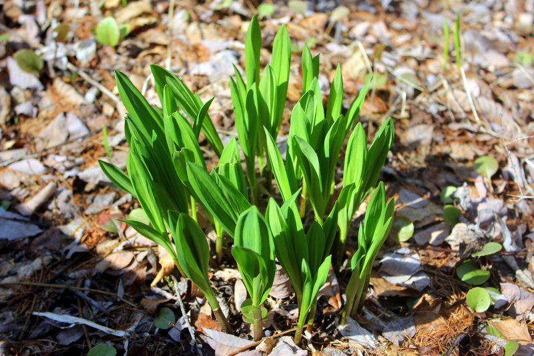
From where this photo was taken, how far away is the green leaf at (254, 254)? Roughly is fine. Roughly 368 millimeters.
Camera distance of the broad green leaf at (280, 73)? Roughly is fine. 502 millimeters, roughly.
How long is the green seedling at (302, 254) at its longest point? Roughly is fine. That's around 118 millimeters.
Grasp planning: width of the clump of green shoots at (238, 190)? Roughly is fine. Somewhere near 261 millimeters.
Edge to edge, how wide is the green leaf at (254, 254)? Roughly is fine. 29 millimeters wide.
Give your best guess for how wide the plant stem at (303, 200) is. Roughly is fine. Looks like 6 millimeters.
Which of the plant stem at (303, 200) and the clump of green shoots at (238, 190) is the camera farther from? the plant stem
